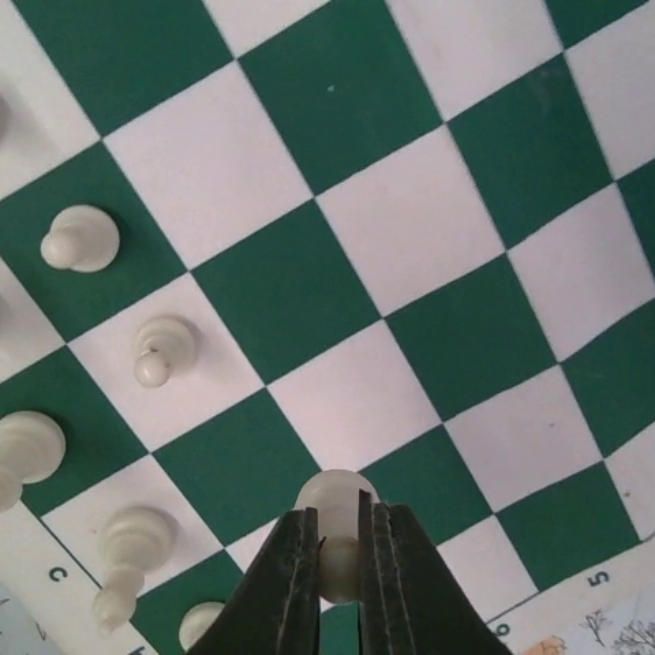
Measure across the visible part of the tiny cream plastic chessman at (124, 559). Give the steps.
True size ≈ 3.1 cm
Opposite edges: (93, 609), (156, 511)
Size in pixels = √((156 - 93)² + (609 - 511)²) = 117 px
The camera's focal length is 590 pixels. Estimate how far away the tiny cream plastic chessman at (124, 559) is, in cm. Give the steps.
Depth = focal length × true size / size in pixels = 590 × 3.1 / 117 = 15.6 cm
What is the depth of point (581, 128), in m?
0.153
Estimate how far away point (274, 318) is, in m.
0.155
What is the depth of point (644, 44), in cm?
14.9
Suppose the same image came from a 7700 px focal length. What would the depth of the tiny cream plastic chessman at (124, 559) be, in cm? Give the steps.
Depth = focal length × true size / size in pixels = 7700 × 3.1 / 117 = 204.0 cm
